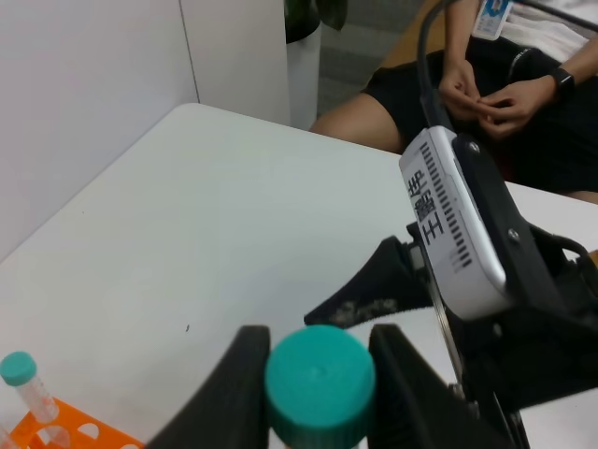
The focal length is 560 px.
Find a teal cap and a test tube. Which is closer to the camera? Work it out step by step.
Teal cap: pixel (320, 373), depth: about 9.9 cm
Test tube: pixel (17, 367), depth: about 34.5 cm
Depths: 9.9 < 34.5
Closer to the camera: teal cap
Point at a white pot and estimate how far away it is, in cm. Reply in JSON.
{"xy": [302, 51], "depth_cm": 123.8}
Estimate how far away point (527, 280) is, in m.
0.191
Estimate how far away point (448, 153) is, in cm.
23.1
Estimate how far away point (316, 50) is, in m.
1.307
